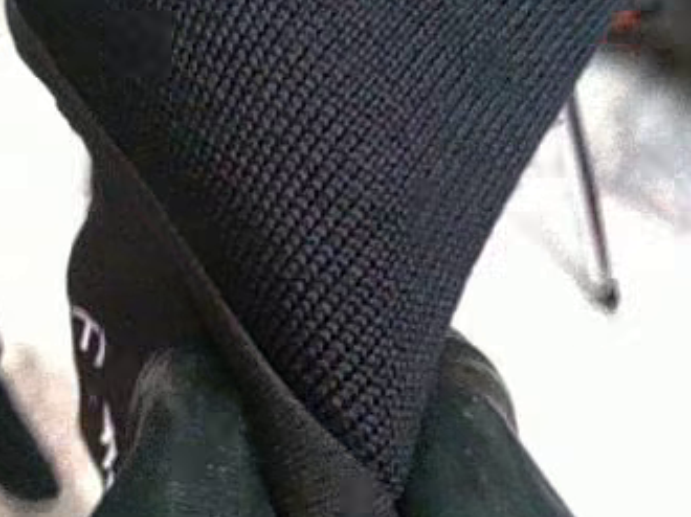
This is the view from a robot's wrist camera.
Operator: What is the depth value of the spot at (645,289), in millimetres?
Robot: 968 millimetres
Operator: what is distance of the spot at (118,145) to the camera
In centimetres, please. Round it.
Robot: 7 centimetres
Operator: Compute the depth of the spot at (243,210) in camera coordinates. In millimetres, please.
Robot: 65 millimetres
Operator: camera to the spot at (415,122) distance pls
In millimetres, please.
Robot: 65 millimetres
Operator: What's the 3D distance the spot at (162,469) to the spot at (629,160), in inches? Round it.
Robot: 43 inches
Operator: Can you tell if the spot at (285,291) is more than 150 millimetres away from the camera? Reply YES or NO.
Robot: NO
